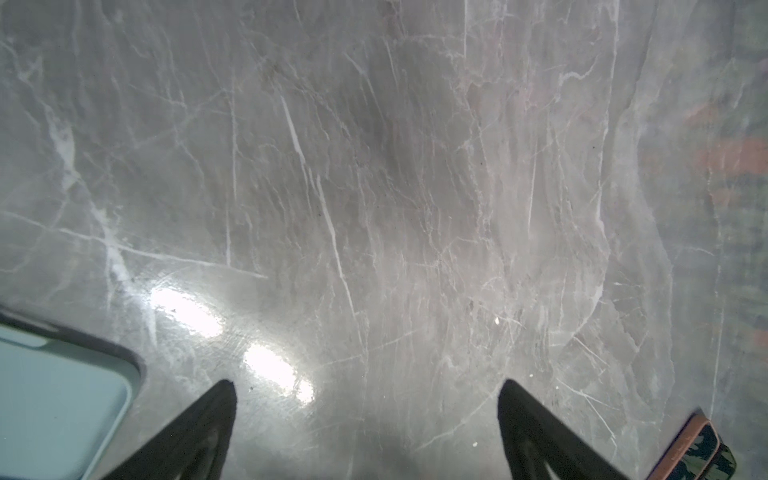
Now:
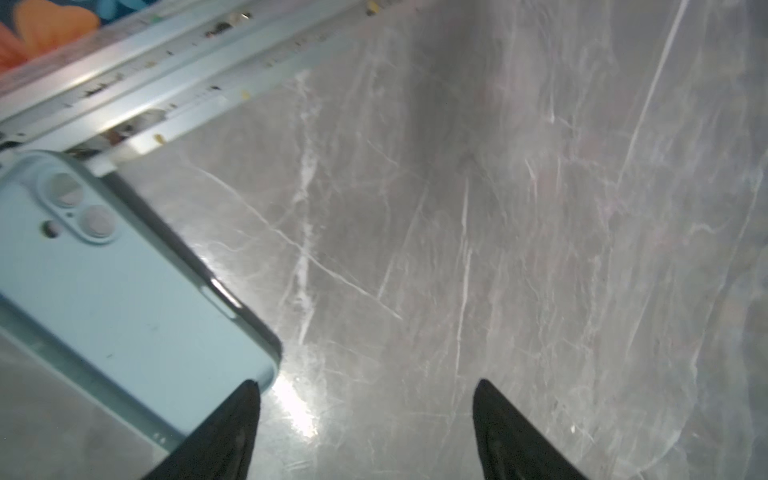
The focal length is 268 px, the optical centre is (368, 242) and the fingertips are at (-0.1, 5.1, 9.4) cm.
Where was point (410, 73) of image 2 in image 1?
out of view
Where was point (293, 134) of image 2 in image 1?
[20, 104]
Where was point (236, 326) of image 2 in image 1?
[49, 354]
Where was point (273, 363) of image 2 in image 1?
[124, 378]
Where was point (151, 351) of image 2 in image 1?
out of view
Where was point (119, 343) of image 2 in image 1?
out of view
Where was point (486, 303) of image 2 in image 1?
[359, 229]
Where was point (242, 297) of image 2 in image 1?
[53, 318]
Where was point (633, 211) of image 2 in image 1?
[490, 79]
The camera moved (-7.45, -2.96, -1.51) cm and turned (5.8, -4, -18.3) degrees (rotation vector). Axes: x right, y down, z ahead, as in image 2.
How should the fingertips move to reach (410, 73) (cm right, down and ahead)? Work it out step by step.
Same point in image 1: out of view, so can't triangulate
Estimated depth ≈ 14.9 cm
Right of the camera ≈ 2.4 cm
Down from the camera ≈ -8.8 cm
Offset = (right, down, depth) - fingertips = (2.4, -8.8, 14.9) - (-0.1, 5.1, 9.4) = (2.5, -13.9, 5.5) cm
Between the fingers? no
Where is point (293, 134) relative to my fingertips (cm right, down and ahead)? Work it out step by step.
Same point in image 1: (20, 104)
Lens distortion: small
Without the rotation = (20, 104) rotated by (-5.8, 4, 18.3) degrees = (131, 60)
Shift in x = 131 - 293 = -162 px
Pixels from centre = 131 - 368 = -237 px
Depth = (focal length · move right - pixels from centre · move ahead) / shift = (268 · (-7.45) - (-237) · (-1.51)) / (-162) = (-1996.6 - 357.87) / (-162) = -2354.47 / (-162) = 14.5 cm
Right of the camera ≈ -4.1 cm
Down from the camera ≈ -5.5 cm
Offset = (right, down, depth) - fingertips = (-4.1, -5.5, 14.5) - (-0.1, 5.1, 9.4) = (-4.0, -10.6, 5.1) cm
Between the fingers? no
